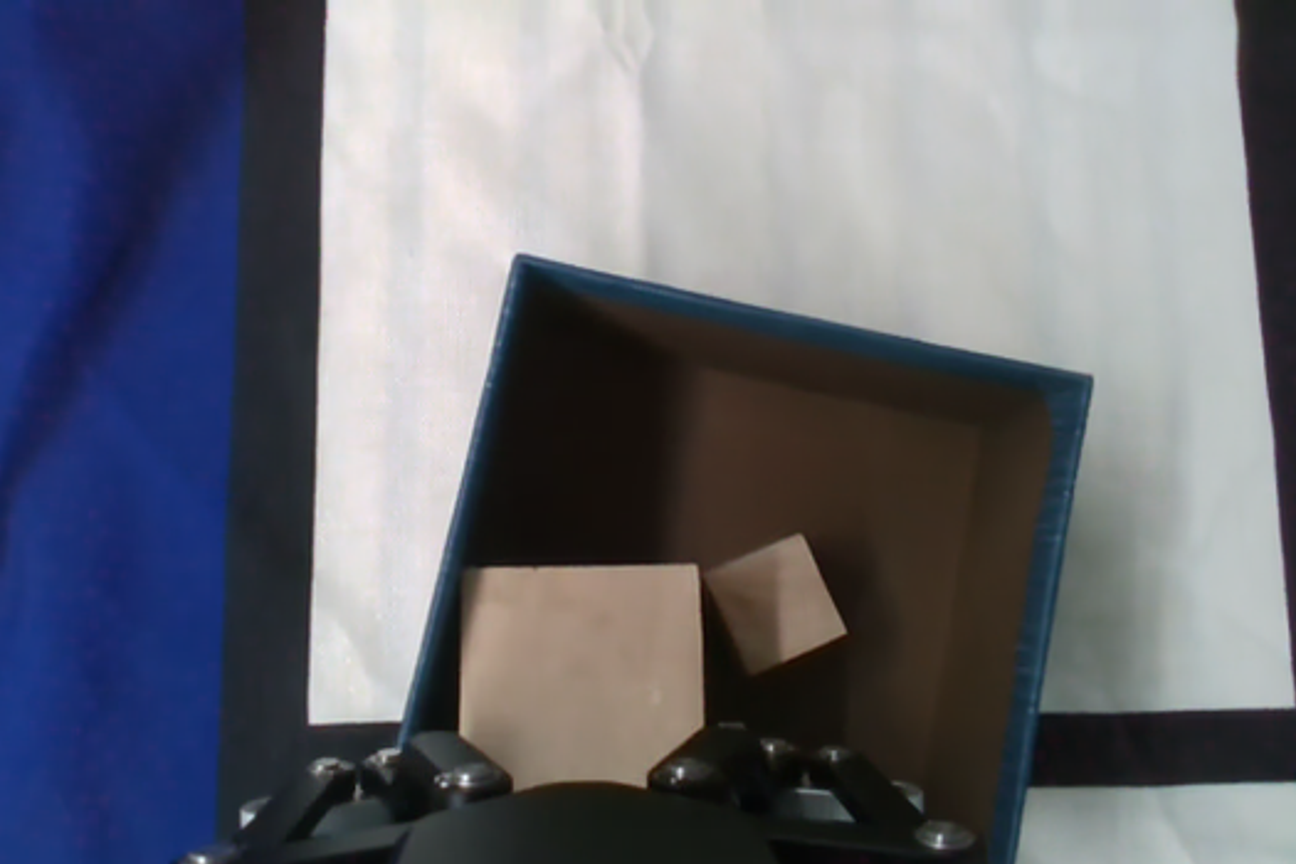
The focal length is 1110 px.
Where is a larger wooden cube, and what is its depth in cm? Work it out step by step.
Pixel: (578, 672)
Endpoints: (459, 678), (701, 673)
Span in pixels = sqrt((701 - 459)**2 + (678 - 673)**2) = 242 px
Actual span ~ 5.9 cm
Depth = focal length * actual span / span in pixels = 1110 * 5.9 / 242 = 27.1 cm
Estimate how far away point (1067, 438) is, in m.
0.275
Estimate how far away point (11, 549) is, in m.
0.334
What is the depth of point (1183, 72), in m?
0.363
